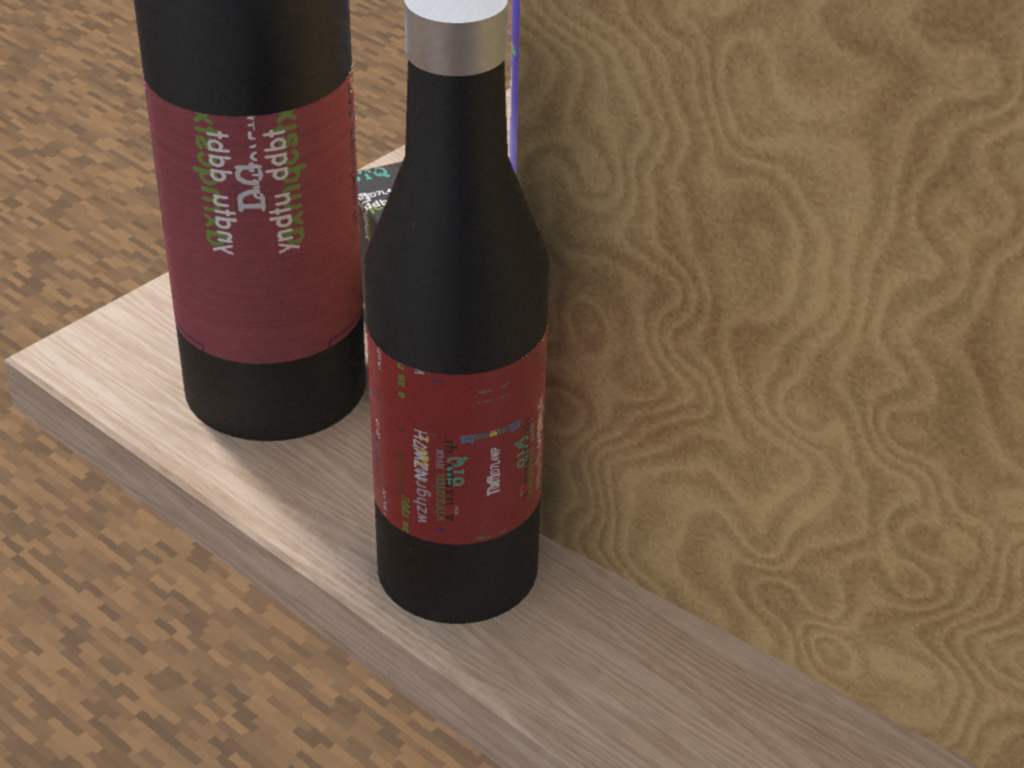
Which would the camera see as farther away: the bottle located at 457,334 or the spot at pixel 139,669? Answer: Probably the spot at pixel 139,669.
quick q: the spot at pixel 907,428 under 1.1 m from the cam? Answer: yes
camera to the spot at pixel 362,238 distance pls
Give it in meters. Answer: About 0.731 m from the camera.
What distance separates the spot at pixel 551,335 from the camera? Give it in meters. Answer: It's 0.608 m away.
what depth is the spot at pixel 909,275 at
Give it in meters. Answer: Its depth is about 0.501 m.
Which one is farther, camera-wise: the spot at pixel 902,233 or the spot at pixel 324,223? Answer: That's the spot at pixel 324,223.
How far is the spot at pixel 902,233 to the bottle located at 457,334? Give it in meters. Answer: They're about 0.141 m apart.
